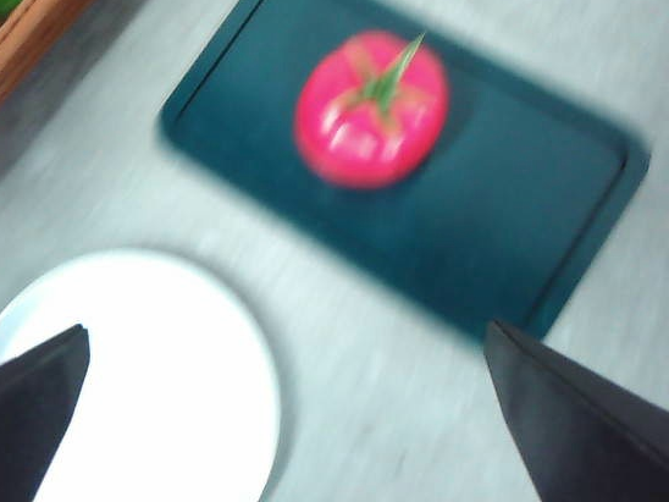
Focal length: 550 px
Input: For moving the tomato at 374,99 to the dark tray at 491,233, state the direction in the image: up or down.
Output: Down.
Input: The tomato at 374,99 is the target. Which way does the dark tray at 491,233 have to move in the image to reach it, right or left?
Output: Left.
Input: width of the dark tray at 491,233 less than 7 cm?
Output: No.
